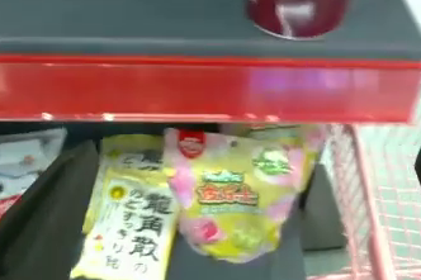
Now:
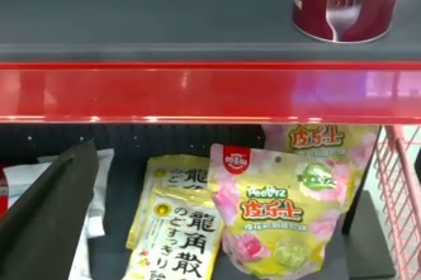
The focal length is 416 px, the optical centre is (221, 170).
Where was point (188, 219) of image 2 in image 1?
[144, 202]
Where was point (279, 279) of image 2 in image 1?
[236, 260]
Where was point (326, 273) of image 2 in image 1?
[281, 251]
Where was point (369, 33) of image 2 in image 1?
[322, 29]
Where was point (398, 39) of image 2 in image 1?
[351, 37]
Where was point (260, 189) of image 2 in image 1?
[216, 173]
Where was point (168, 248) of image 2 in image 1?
[123, 232]
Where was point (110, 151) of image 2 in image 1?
[62, 131]
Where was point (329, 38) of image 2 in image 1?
[282, 34]
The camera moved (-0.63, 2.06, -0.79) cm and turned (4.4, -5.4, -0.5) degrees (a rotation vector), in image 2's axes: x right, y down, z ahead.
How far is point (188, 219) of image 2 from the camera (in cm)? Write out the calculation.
Match in image 1: (144, 202)
Lens distortion: small
With the camera's turn undone = (144, 202) rotated by (-4.4, 5.4, 0.5) degrees = (183, 233)
Shift in y = 233 - 219 = 14 px
Pixels from centre = 233 - 170 = 63 px
Depth = (focal length × move down - pixels from centre × move ahead) / shift = (416 × 2.06 - 63 × (-0.79)) / 14 = (856.96 - (-49.77)) / 14 = 906.73 / 14 = 64.8 cm
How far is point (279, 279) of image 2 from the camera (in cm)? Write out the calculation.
Match in image 1: (236, 260)
Lens distortion: small
With the camera's turn undone = (236, 260) rotated by (-4.4, 5.4, 0.5) degrees = (275, 295)
Shift in y = 295 - 279 = 16 px
Pixels from centre = 295 - 170 = 125 px
Depth = (focal length × move down - pixels from centre × move ahead) / shift = (416 × 2.06 - 125 × (-0.79)) / 16 = (856.96 - (-98.75)) / 16 = 955.71 / 16 = 59.7 cm
